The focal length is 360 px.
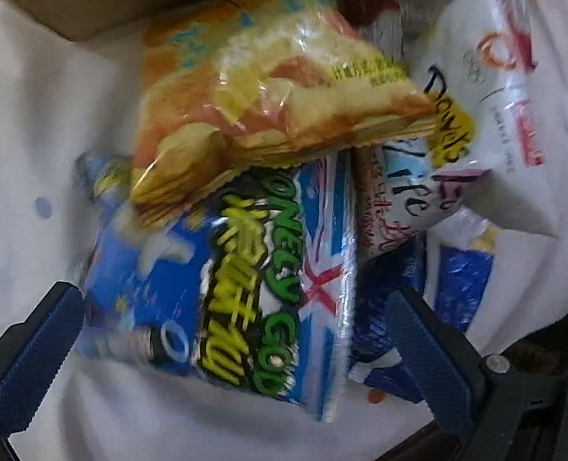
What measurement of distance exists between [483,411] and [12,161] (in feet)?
0.61

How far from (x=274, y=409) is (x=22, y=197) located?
0.15m

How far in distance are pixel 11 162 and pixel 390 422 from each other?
0.23 metres

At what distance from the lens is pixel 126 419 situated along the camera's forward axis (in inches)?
5.35

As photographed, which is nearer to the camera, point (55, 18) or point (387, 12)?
point (55, 18)

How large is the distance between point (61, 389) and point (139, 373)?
0.04 m

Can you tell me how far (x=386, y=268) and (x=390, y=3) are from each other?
125 millimetres

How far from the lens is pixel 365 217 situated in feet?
0.39

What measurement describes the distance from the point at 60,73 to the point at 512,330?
296mm

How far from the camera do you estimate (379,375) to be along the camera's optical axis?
5.50 inches

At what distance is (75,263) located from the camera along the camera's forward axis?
135 millimetres

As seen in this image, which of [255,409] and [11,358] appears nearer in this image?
[11,358]

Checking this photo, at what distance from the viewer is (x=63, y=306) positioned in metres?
0.09

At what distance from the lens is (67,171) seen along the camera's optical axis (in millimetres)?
130

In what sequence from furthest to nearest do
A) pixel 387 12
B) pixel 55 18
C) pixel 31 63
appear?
1. pixel 387 12
2. pixel 31 63
3. pixel 55 18

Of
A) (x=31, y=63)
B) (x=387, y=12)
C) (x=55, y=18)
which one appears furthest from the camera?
(x=387, y=12)

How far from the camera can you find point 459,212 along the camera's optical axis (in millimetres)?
150

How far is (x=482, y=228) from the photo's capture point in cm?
15.4

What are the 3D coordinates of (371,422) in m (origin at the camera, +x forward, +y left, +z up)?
(0.163, -0.048, -0.101)

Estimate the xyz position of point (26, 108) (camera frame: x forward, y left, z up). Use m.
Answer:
(0.121, 0.114, 0.052)

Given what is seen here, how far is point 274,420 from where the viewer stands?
15.2 cm

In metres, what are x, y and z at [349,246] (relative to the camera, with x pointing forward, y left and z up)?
(0.107, -0.020, -0.005)

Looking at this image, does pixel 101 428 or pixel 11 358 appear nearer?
pixel 11 358
